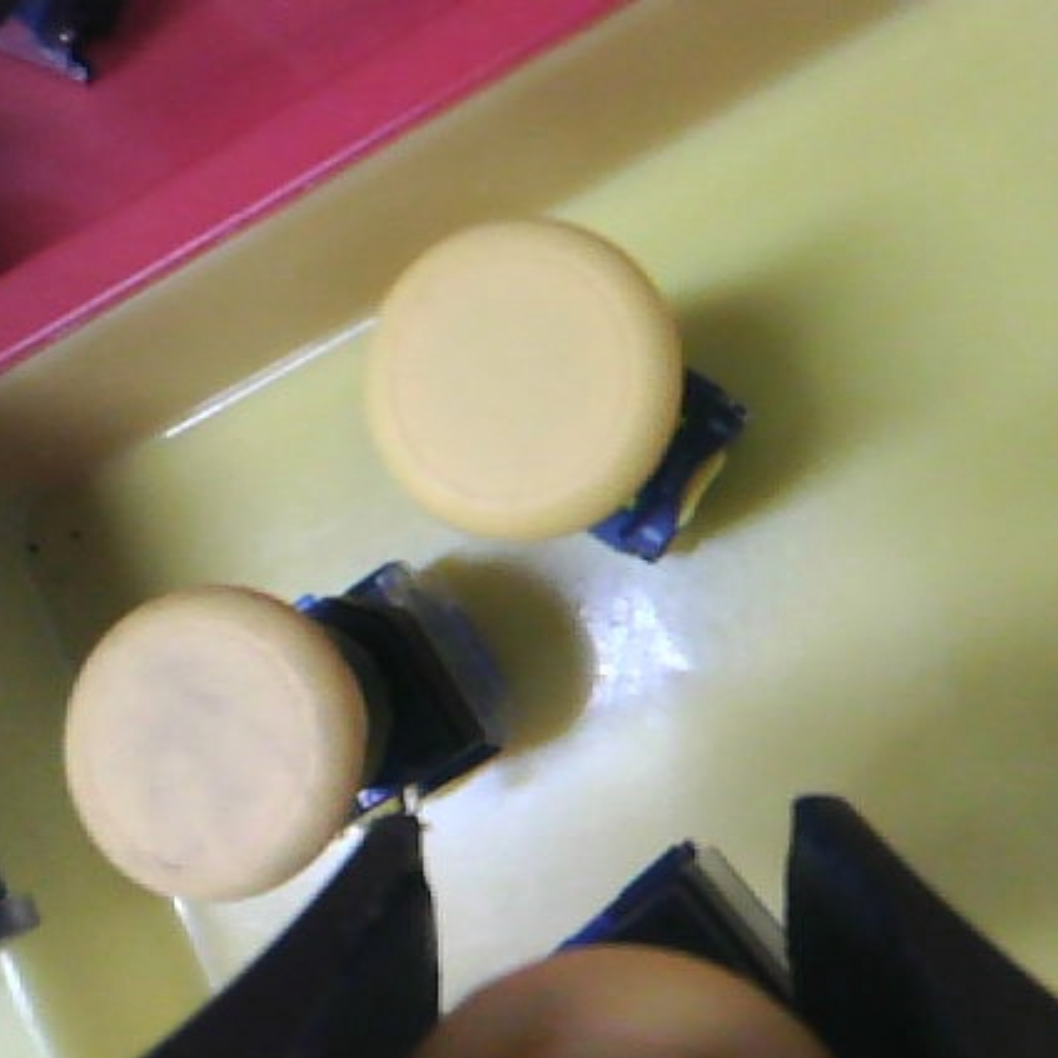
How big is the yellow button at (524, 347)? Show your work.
Actual size ≈ 3.7 cm
Endpoints: (524, 222), (524, 538)
Apparent size = 538 - 222 = 316 px
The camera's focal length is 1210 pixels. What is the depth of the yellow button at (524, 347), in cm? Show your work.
Depth = focal length × actual size / apparent size = 1210 × 3.7 / 316 = 14.2 cm
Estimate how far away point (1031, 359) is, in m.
0.205
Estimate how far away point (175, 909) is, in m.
0.231
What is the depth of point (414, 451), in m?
0.145
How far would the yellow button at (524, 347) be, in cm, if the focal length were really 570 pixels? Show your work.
Depth = focal length × actual size / apparent size = 570 × 3.7 / 316 = 6.7 cm
